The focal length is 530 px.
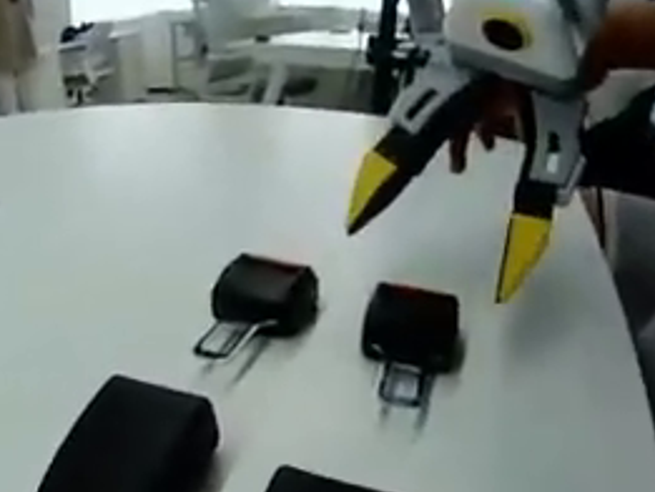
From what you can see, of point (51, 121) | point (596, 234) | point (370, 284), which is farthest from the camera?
point (51, 121)

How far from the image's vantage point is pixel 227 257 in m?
0.361

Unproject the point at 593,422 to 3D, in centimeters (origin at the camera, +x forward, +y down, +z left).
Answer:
(23.6, 8.1, -13.8)

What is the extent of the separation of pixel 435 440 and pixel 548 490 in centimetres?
5.6

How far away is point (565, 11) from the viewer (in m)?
0.234

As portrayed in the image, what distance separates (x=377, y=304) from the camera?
0.894 ft

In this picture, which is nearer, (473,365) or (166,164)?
(473,365)

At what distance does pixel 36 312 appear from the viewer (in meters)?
0.297

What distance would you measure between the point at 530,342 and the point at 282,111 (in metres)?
0.565

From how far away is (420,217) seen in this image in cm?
43.7

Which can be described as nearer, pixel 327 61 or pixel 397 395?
pixel 397 395

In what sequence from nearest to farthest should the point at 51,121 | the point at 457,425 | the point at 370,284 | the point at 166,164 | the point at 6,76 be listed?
the point at 457,425, the point at 370,284, the point at 166,164, the point at 51,121, the point at 6,76

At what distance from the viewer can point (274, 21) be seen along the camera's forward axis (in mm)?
2948

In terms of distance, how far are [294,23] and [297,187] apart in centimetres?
311.4

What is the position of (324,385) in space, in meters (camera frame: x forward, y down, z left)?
(0.250, 0.067, 0.001)

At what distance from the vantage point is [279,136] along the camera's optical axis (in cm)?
63.5

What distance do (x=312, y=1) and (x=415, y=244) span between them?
3731 mm

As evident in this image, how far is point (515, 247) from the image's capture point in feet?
0.907

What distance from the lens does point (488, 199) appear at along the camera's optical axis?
490 millimetres

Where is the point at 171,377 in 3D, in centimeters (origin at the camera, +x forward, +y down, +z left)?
(24.9, 6.4, 7.7)

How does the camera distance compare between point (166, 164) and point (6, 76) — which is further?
point (6, 76)

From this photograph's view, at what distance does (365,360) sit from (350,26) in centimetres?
348.9

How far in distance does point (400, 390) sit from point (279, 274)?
0.092 metres
